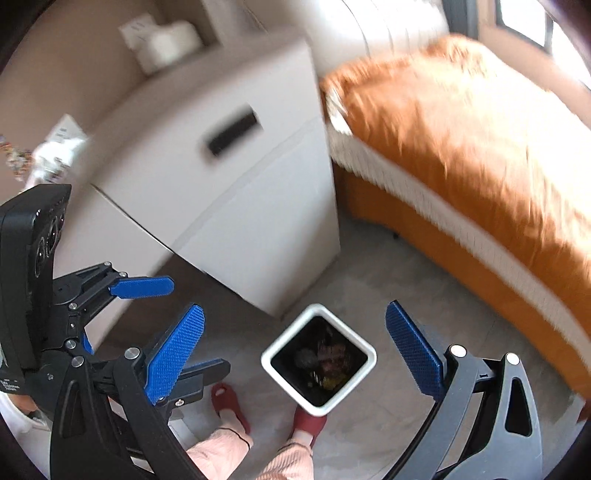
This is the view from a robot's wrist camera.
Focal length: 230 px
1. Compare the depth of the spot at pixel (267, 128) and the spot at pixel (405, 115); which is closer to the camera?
The spot at pixel (267, 128)
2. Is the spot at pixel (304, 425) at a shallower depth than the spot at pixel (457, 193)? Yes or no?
No
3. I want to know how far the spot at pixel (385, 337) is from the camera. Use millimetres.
About 696 millimeters
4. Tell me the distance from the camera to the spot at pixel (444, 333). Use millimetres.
About 639 millimeters
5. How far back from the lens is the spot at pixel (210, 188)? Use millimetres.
About 276 millimeters
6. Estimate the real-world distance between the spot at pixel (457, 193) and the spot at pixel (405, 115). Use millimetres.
About 232 millimeters
